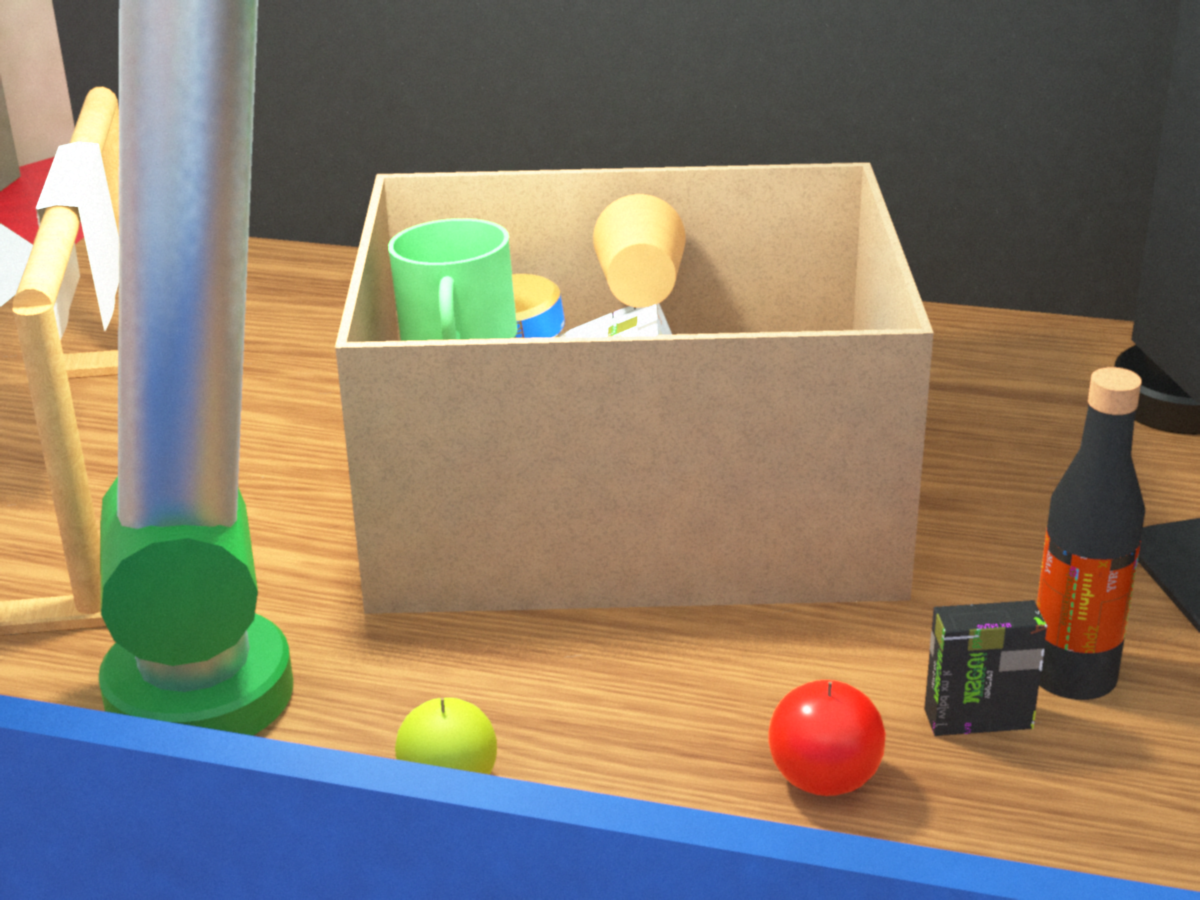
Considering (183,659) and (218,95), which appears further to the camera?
(183,659)

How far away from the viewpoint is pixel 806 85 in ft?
5.422

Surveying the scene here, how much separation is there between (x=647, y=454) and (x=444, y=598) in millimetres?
190

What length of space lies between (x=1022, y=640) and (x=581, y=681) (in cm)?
30.0

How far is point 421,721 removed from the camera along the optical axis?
112.0 cm

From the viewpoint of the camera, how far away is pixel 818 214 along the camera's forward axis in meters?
1.475

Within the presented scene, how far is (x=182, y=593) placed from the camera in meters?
1.128

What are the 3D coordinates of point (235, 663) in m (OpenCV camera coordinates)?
(-0.243, 0.142, 1.198)

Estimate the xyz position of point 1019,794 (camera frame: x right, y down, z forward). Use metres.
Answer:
(0.265, 0.218, 1.136)

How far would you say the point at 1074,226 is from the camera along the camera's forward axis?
165.5 centimetres

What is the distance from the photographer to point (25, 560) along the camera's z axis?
1.383 m

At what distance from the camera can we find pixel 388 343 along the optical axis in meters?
1.205

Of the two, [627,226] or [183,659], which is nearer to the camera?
[183,659]

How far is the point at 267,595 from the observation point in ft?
4.386

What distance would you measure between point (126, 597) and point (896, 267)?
0.587 meters

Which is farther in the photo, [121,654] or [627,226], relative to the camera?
[627,226]

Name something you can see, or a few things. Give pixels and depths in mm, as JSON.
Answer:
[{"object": "mug", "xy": [453, 287], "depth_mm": 1307}, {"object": "box", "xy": [984, 667], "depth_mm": 1158}]

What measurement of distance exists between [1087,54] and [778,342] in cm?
55.3
